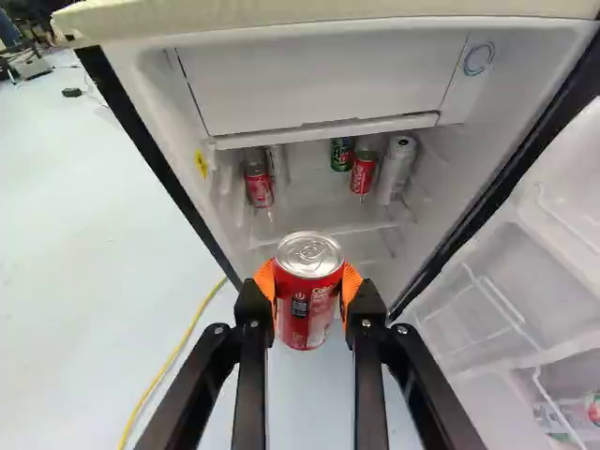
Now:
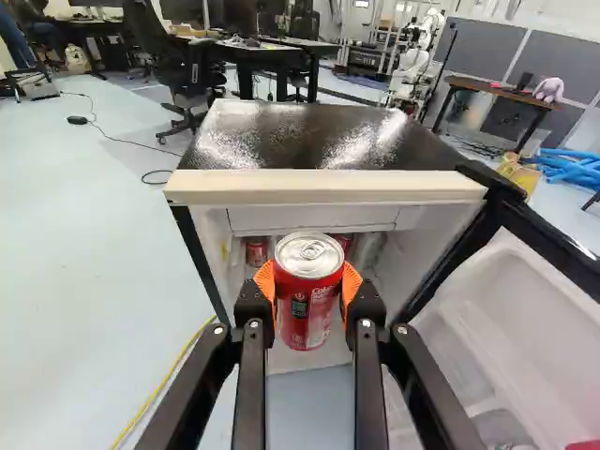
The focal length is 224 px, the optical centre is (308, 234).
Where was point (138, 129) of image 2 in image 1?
hidden
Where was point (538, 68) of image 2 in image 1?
out of view
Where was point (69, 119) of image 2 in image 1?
[64, 92]
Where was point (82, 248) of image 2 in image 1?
[91, 217]
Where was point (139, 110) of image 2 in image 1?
hidden
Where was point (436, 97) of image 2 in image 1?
hidden
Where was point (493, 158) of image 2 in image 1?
hidden
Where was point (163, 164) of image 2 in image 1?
hidden
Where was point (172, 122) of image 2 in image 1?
hidden
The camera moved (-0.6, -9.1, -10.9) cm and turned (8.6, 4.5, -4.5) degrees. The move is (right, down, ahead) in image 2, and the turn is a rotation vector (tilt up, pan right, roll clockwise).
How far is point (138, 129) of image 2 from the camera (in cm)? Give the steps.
Same point in image 1: hidden, so can't triangulate
Depth: about 220.0 cm
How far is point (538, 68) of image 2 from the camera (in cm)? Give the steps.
Same point in image 1: out of view, so can't triangulate
Depth: about 218.2 cm
